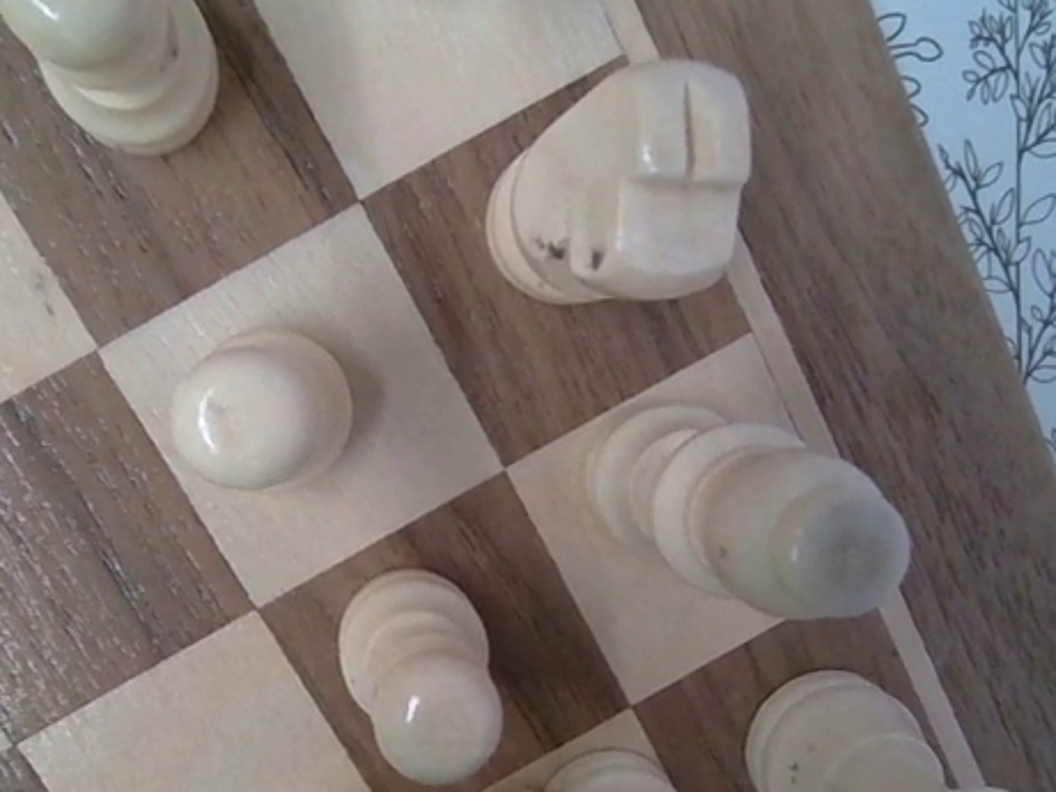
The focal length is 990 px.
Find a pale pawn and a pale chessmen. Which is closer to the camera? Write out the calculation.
Pale pawn: pixel (412, 641), depth ≈ 9.0 cm
Pale chessmen: pixel (616, 200), depth ≈ 6.6 cm
Depths: 6.6 < 9.0
Closer: pale chessmen
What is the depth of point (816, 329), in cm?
10.4
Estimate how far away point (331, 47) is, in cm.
9.4
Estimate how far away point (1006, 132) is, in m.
0.127
